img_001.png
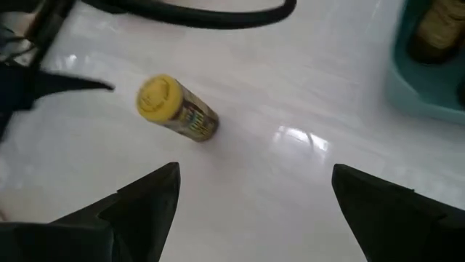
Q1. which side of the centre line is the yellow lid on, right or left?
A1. Left

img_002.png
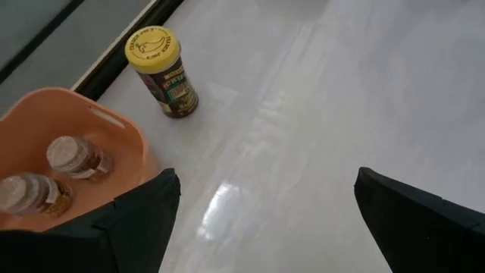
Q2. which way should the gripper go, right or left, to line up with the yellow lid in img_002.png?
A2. Left

